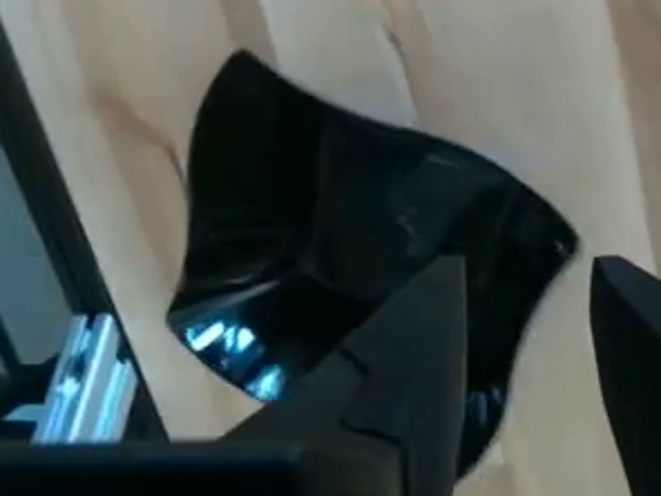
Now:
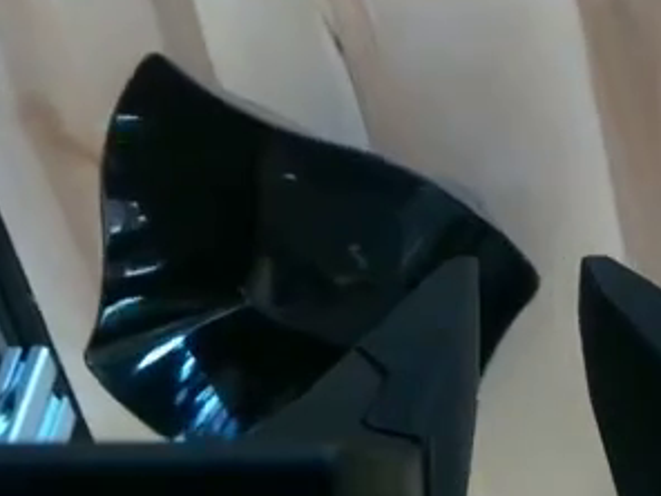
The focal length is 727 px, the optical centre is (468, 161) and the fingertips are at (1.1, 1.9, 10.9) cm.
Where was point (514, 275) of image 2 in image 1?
[553, 235]
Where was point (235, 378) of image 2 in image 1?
[289, 340]
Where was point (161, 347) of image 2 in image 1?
[230, 310]
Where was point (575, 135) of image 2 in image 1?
[604, 114]
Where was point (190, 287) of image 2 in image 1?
[258, 256]
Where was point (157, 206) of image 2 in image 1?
[233, 183]
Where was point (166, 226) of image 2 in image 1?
[241, 201]
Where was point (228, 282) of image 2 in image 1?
[289, 252]
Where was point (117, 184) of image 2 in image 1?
[198, 164]
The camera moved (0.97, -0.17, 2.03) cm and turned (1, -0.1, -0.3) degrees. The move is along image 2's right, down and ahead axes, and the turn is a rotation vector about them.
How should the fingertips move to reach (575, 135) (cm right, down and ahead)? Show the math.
Match in image 1: (604, 114)
Lens distortion: small
With the camera's turn undone = (604, 114) rotated by (-1, 0.1, 0.3) degrees = (605, 127)
Disparity in x = 605 - 575 = 30 px
Pixels from centre = 605 - 468 = 137 px
Depth = (focal length × move right - pixels from centre × move ahead) / disparity = (727 × 0.97 - 137 × 2.03) / 30 = (705.19 - 278.11) / 30 = 427.08 / 30 = 14.2 cm
Right of the camera = (x - centre x) × depth / focal length = (575 - 468) × 14.2 / 727 = 2.1 cm
Down from the camera = (y - centre y) × depth / focal length = (135 - 161) × 14.2 / 727 = -0.5 cm
Offset = (right, down, depth) - fingertips = (2.1, -0.5, 14.2) - (1.1, 1.9, 10.9) = (1.0, -2.4, 3.3) cm
Between the fingers? no
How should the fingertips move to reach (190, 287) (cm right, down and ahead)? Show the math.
Match in image 1: (258, 256)
Lens distortion: small
With the camera's turn undone = (258, 256) rotated by (-1, 0.1, 0.3) degrees = (258, 268)
Disparity in x = 258 - 190 = 68 px
Pixels from centre = 258 - 468 = -210 px
Depth = (focal length × move right - pixels from centre × move ahead) / disparity = (727 × 0.97 - (-210) × 2.03) / 68 = (705.19 - (-426.3)) / 68 = 1131.49 / 68 = 16.6 cm
Right of the camera = (x - centre x) × depth / focal length = (190 - 468) × 16.6 / 727 = -6.3 cm
Down from the camera = (y - centre y) × depth / focal length = (287 - 161) × 16.6 / 727 = 2.9 cm
Offset = (right, down, depth) - fingertips = (-6.3, 2.9, 16.6) - (1.1, 1.9, 10.9) = (-7.4, 1.0, 5.7) cm
Between the fingers? no
